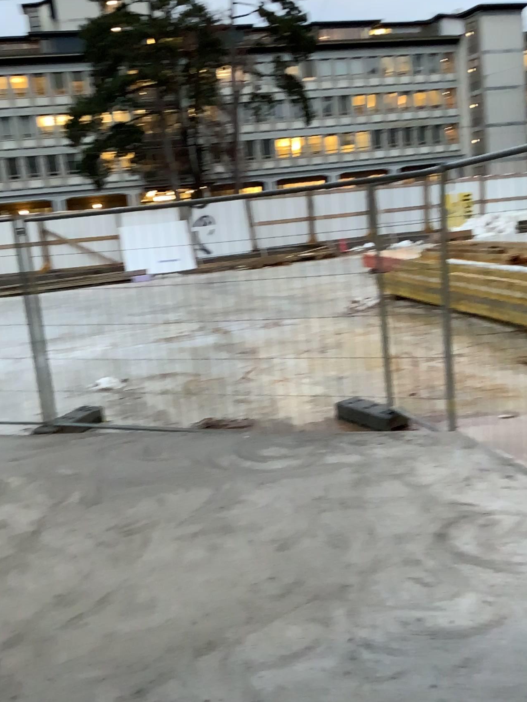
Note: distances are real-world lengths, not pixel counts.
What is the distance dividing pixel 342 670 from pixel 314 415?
2.79 m

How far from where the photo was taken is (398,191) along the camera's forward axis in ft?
14.6

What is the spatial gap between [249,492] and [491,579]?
1545 millimetres

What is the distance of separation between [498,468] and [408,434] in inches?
35.6

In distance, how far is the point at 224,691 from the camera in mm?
2071

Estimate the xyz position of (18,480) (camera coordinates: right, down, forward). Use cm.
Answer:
(-163, 87, 445)

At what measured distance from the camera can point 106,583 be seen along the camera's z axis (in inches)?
114

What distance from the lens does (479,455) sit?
3817 mm

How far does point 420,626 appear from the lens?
2.26m

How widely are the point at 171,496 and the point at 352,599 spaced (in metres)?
1.59

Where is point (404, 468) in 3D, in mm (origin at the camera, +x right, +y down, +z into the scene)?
(810, 672, 3787)

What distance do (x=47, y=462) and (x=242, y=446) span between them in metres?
1.43

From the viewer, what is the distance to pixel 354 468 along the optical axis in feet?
12.8

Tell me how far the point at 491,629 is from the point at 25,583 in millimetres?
2010

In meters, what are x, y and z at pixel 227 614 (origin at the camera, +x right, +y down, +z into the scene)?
(-0.13, 0.99, 2.50)

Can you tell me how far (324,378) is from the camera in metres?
4.87

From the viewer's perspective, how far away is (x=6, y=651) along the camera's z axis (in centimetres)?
247

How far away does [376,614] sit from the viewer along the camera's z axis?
2.37 meters
